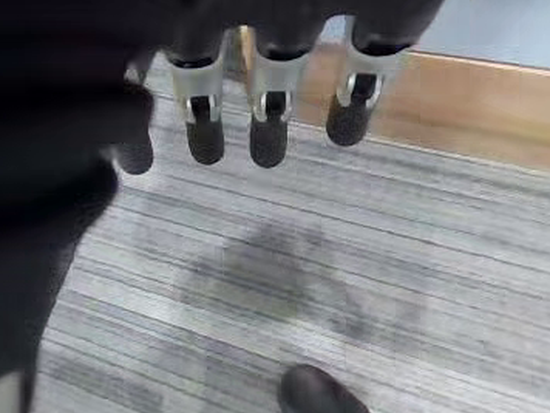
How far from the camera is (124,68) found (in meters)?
0.063

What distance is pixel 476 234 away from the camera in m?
0.609

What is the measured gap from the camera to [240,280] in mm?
597

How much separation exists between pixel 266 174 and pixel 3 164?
0.579 metres

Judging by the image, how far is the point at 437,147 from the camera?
638 mm

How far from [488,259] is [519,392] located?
14.0 centimetres

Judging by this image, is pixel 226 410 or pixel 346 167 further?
pixel 346 167

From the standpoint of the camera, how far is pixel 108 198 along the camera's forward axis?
7.4 centimetres

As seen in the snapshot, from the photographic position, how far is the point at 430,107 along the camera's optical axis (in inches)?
22.06

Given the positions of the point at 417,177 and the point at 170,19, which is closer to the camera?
the point at 170,19

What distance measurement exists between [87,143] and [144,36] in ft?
0.053

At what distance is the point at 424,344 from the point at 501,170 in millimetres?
225

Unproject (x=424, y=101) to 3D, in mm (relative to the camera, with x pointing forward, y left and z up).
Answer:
(555, -157, 114)

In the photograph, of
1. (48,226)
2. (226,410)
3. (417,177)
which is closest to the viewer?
(48,226)

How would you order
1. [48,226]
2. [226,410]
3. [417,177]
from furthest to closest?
1. [417,177]
2. [226,410]
3. [48,226]

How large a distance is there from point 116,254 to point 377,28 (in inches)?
22.03

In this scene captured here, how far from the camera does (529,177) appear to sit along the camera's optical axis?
627 millimetres

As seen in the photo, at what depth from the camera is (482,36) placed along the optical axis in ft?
1.499

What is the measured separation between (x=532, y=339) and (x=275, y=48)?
1.828 feet

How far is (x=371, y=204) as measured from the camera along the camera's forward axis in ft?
2.017

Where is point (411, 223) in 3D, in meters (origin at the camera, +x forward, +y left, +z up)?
(0.610, -0.158, -0.019)

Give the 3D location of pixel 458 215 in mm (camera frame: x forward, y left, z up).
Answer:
(613, -210, -10)

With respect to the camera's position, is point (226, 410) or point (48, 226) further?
point (226, 410)
